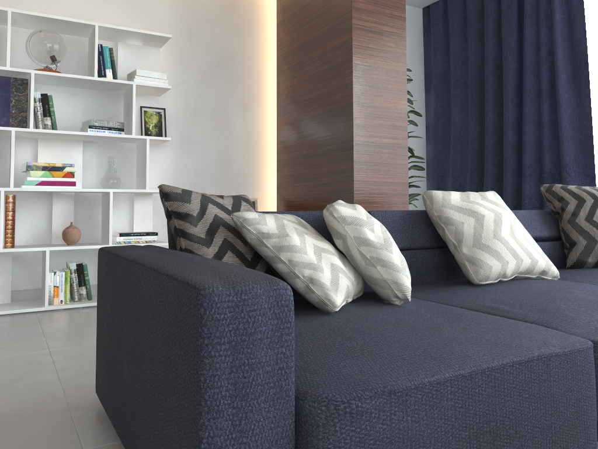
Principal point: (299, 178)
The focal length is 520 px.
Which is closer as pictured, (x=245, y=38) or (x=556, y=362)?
(x=556, y=362)

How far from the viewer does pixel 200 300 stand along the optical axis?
2.73 ft

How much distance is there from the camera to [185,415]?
87 centimetres

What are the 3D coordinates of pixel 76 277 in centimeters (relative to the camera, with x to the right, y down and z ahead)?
(-142, 63, 328)

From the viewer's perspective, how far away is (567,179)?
12.2ft

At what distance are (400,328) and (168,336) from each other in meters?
0.59

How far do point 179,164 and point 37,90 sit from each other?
1069 mm

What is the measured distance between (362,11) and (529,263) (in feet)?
6.47

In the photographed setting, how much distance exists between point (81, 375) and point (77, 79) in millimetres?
2021

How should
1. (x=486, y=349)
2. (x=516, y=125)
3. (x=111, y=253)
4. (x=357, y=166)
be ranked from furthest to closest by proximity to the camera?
1. (x=516, y=125)
2. (x=357, y=166)
3. (x=111, y=253)
4. (x=486, y=349)

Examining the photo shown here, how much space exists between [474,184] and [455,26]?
56.8 inches

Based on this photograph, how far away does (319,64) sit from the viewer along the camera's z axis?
363 centimetres

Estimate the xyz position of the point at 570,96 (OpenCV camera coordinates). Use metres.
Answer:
(1.97, -0.59, 3.75)

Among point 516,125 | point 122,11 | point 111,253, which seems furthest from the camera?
point 516,125

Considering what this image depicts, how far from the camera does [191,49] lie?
13.0 ft

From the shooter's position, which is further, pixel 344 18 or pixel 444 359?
pixel 344 18

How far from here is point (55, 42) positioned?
126 inches

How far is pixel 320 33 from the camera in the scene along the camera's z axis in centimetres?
362

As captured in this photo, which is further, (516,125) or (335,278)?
(516,125)

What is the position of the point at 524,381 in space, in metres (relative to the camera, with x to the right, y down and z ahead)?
(0.49, 0.44, 1.12)

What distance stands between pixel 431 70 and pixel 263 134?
6.06 ft

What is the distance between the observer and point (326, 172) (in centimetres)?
352

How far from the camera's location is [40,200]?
339cm
